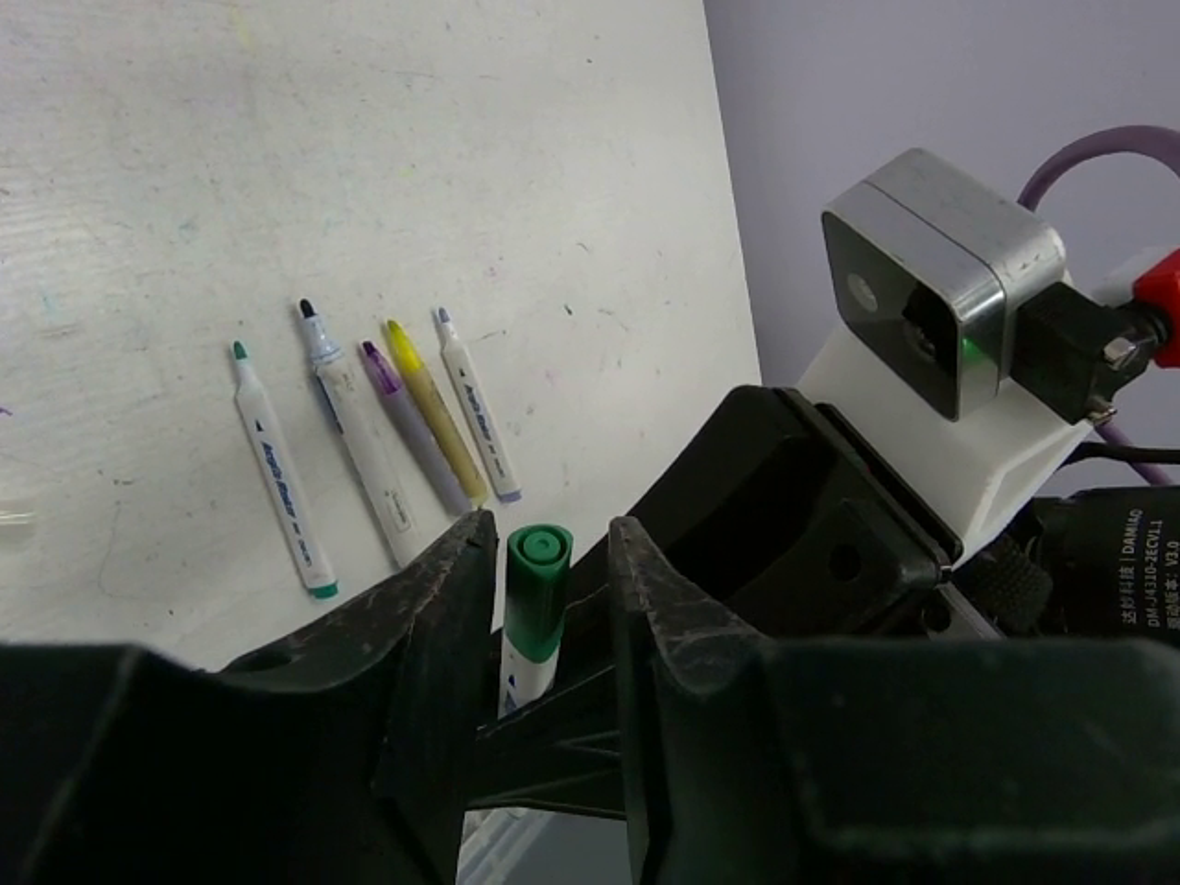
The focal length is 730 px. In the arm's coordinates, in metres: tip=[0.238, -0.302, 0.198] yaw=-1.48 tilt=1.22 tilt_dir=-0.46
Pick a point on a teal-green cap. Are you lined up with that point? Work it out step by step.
Teal-green cap: at (539, 548)
Spot straight below the gripper: (138, 508)
Error right in the image ≈ -0.013 m (measured in the arm's xy plane; from this camera angle, the point appears right of the landing spot)
Error up in the image ≈ -0.002 m
Image right, in the arm's axes = (cos(yaw), sin(yaw)) = (cos(-1.48), sin(-1.48)) = (0.091, -0.996)
Image up, in the arm's axes = (-sin(yaw), cos(yaw)) = (0.996, 0.091)
Move = error right · image right + error up · image up = -0.013 · (0.091, -0.996) + (-0.002) · (0.996, 0.091) = (-0.003, 0.013) m
New position = tip + move = (0.238, -0.302) + (-0.003, 0.013) = (0.235, -0.289) m
Length of the move = √((-0.003)² + 0.013²) = 0.013 m
Lined up (within 0.02 m)? 0.013 < 0.02, so yes
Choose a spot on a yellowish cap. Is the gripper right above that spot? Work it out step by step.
Yellowish cap: at (408, 360)
Spot straight below the gripper: (138, 508)
Error right in the image ≈ 0.114 m
Error up in the image ≈ 0.067 m
Image right, in the arm's axes = (cos(yaw), sin(yaw)) = (cos(-1.48), sin(-1.48)) = (0.091, -0.996)
Image up, in the arm's axes = (-sin(yaw), cos(yaw)) = (0.996, 0.091)
Move = error right · image right + error up · image up = 0.114 · (0.091, -0.996) + 0.067 · (0.996, 0.091) = (0.077, -0.107) m
New position = tip + move = (0.238, -0.302) + (0.077, -0.107) = (0.315, -0.409) m
Length of the move = √(0.077² + (-0.107)²) = 0.132 m
Lined up (within 0.02 m)? 0.132 ≥ 0.02, so no
